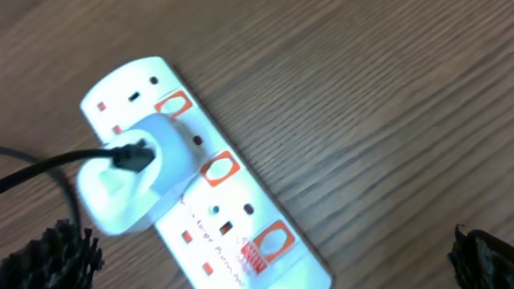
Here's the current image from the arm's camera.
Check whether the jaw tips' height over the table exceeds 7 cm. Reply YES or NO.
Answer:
YES.
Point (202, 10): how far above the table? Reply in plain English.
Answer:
Measured up from the table, point (202, 10) is at 0.0 cm.
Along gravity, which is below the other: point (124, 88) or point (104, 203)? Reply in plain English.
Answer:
The one that's lower is point (124, 88).
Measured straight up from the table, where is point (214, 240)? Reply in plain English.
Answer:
Point (214, 240) is 2.5 cm above the table.
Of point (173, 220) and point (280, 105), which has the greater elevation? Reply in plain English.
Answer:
The one that's higher is point (173, 220).
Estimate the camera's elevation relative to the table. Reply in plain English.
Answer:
The lens's height over the table is 24.5 cm.
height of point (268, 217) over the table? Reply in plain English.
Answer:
Measured up from the table, point (268, 217) is at 2.1 cm.
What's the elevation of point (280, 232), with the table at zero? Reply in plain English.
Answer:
Point (280, 232) is 2.1 cm above the table.
